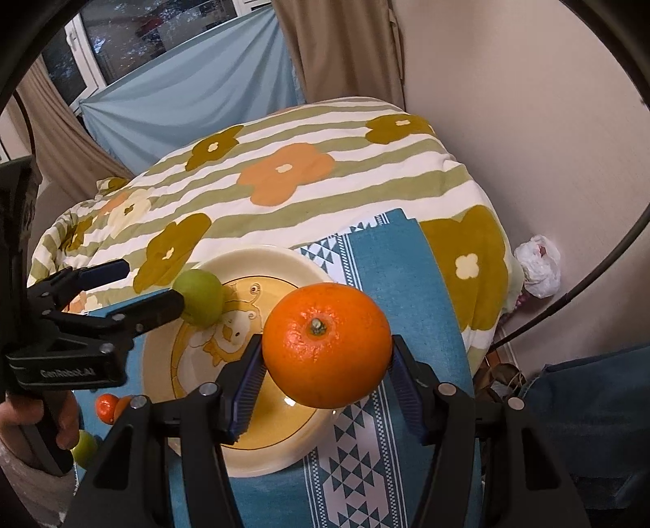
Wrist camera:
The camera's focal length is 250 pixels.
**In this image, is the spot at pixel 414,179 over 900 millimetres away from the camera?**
No.

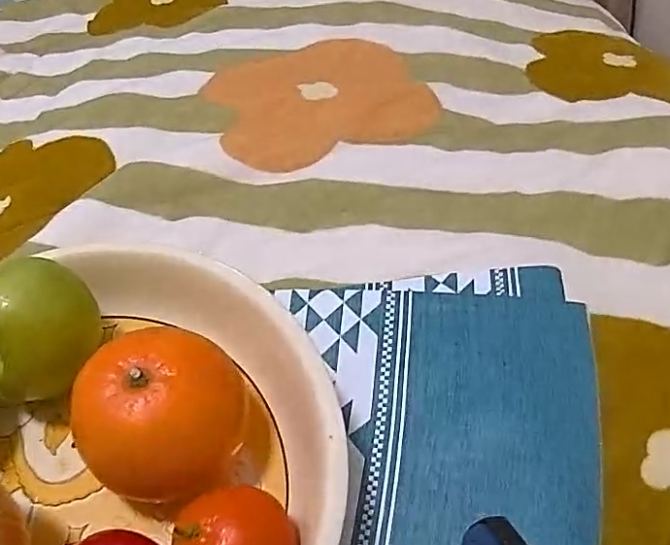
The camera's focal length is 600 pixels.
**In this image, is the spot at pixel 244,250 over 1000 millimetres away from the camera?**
No.

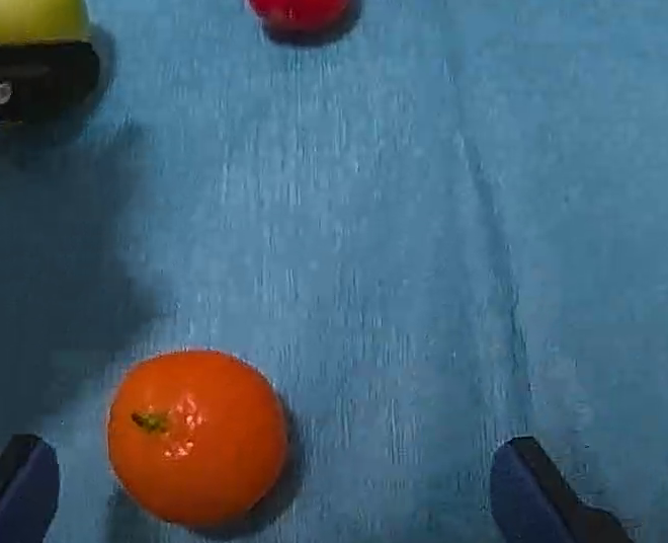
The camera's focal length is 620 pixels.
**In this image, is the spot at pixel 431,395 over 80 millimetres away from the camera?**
Yes.

